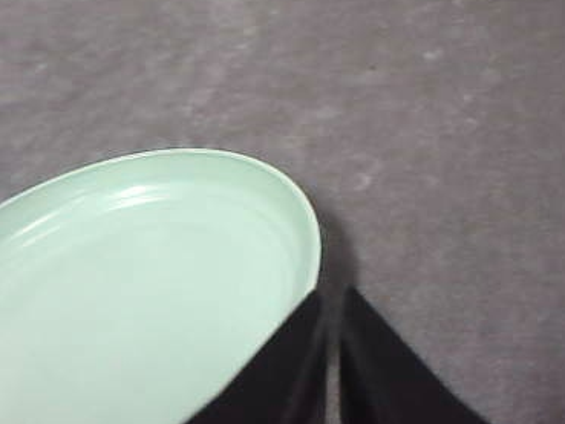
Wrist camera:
1. Relative to where the hand is now, is the green plate at <80, 325> left or right?
[a] left
[b] right
a
2. what's the forward distance to the green plate at <80, 325> from the fingertips along the approach axis
[a] 154 millimetres
[b] 285 millimetres
[c] 526 millimetres
a
